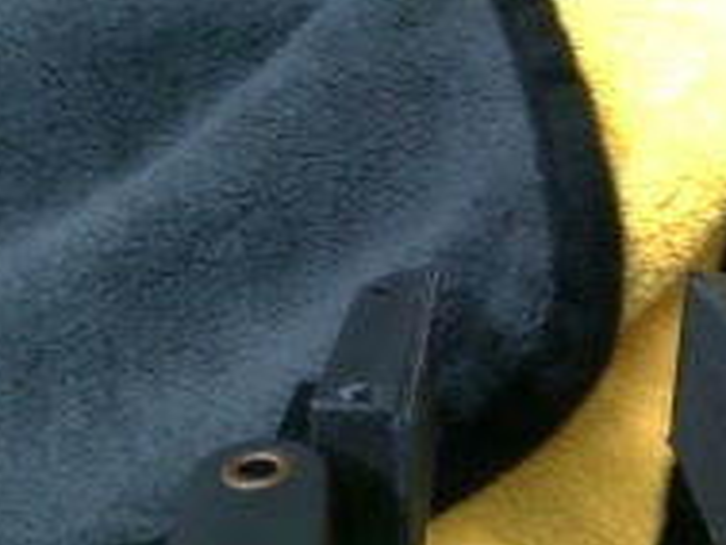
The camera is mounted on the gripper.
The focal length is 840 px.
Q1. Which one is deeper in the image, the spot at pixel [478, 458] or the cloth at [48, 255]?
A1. The cloth at [48, 255]

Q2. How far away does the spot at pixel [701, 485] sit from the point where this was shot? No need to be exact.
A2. 9 cm

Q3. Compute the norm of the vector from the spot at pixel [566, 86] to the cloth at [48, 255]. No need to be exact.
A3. 8 cm

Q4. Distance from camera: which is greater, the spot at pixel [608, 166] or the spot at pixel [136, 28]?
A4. The spot at pixel [136, 28]

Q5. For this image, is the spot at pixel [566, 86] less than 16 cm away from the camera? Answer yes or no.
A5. Yes

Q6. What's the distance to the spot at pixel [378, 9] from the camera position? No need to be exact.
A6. 14 cm

